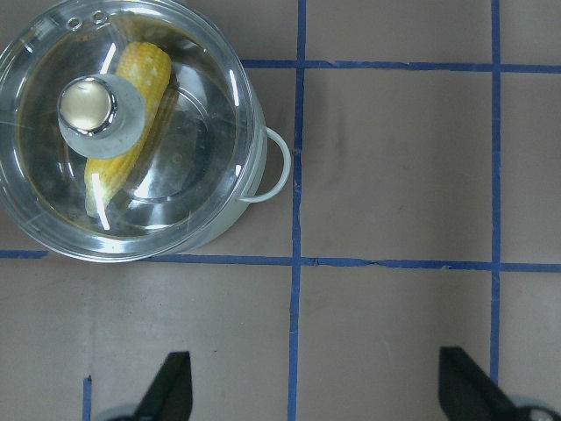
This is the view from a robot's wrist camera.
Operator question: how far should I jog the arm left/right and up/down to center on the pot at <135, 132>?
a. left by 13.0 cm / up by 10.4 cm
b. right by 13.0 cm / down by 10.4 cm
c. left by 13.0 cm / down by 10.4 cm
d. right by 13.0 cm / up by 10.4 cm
a. left by 13.0 cm / up by 10.4 cm
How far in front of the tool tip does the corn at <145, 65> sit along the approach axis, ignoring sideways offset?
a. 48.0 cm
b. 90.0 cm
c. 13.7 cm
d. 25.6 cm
d. 25.6 cm
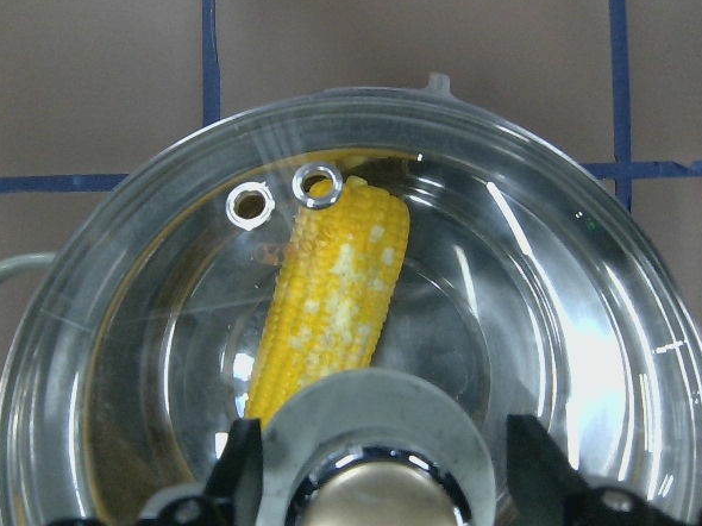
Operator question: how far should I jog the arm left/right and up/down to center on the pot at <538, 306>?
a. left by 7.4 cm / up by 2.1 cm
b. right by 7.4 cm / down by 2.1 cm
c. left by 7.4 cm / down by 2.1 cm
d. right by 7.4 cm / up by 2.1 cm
d. right by 7.4 cm / up by 2.1 cm
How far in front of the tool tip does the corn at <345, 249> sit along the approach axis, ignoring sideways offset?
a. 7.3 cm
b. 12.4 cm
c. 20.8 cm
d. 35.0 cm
a. 7.3 cm
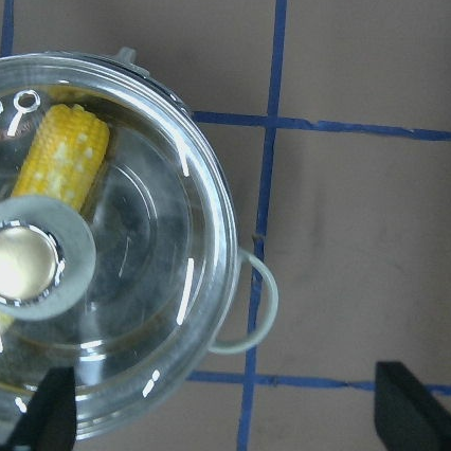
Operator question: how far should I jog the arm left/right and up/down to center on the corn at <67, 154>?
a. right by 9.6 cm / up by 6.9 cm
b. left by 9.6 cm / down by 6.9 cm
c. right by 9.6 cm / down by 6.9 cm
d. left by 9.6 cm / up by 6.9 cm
d. left by 9.6 cm / up by 6.9 cm
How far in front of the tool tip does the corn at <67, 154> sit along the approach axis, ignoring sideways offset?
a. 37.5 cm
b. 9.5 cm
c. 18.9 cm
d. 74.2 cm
c. 18.9 cm
